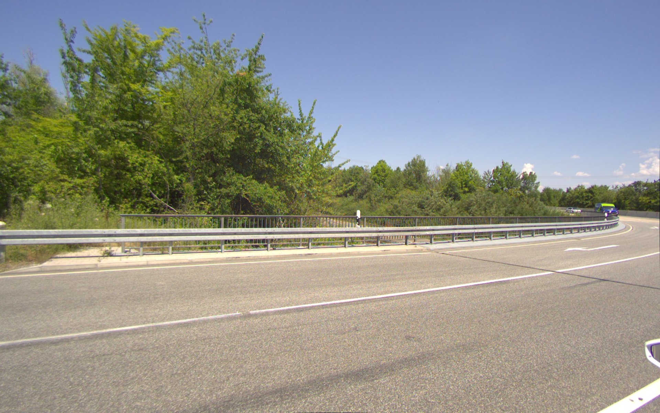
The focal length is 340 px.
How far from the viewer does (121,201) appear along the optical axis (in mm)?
13316

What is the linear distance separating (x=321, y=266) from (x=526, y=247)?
360 inches

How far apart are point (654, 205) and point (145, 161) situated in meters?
100

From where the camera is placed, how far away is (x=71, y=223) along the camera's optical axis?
8.96 meters

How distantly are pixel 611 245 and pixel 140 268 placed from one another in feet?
58.5

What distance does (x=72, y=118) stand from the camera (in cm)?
1541

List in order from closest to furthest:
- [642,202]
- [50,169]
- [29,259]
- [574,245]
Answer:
1. [29,259]
2. [50,169]
3. [574,245]
4. [642,202]

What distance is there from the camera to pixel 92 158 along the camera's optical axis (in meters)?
13.3

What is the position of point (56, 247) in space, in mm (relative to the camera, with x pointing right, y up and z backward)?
(-6842, -922, -8394)

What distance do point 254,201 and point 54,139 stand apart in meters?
8.66

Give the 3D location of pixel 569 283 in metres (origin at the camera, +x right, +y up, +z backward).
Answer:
(5.02, -1.51, -7.17)

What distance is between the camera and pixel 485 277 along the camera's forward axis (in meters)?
7.37

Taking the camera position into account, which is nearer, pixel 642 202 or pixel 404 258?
pixel 404 258

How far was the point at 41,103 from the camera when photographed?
22380mm

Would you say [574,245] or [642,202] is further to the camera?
[642,202]

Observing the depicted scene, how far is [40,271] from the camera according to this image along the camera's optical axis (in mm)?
6760

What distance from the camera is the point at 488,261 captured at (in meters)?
9.76

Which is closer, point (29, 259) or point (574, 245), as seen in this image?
point (29, 259)

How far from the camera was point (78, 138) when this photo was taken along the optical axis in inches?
568

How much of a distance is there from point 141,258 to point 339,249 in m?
5.39

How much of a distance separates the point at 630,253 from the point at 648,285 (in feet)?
22.0

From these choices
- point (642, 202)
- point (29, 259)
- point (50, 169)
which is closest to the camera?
point (29, 259)

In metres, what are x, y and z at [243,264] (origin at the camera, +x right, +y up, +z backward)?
(-2.11, -1.28, -8.06)
